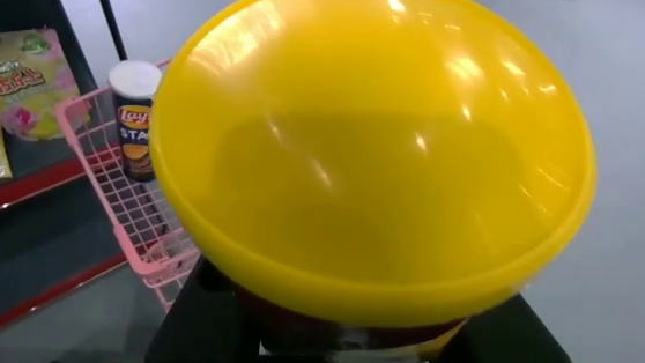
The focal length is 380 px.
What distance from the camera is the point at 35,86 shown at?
64.9 cm

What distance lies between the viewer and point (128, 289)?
1.075 metres

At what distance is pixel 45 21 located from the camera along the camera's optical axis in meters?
0.768

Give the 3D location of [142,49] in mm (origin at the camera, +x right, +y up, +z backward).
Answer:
(-767, 561, -1600)

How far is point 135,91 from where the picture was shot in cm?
48.0

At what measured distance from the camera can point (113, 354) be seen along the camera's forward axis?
3.296 ft

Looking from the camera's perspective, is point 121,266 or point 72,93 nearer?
point 72,93

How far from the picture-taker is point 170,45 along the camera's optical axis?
5.425 ft

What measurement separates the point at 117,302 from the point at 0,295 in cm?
27.1

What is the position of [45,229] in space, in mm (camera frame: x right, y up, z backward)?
(-758, -132, -999)

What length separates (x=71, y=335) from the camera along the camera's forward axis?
0.994 m

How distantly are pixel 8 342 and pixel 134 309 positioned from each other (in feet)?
1.018

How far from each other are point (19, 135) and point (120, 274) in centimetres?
52.7

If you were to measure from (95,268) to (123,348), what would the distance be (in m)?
0.235

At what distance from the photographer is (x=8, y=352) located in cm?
94.5

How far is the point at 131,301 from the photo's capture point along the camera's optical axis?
1.066 metres

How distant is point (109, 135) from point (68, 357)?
2.153 feet

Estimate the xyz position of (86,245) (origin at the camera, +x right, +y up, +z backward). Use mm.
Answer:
(-650, -177, -1008)

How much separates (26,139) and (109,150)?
15.1 cm
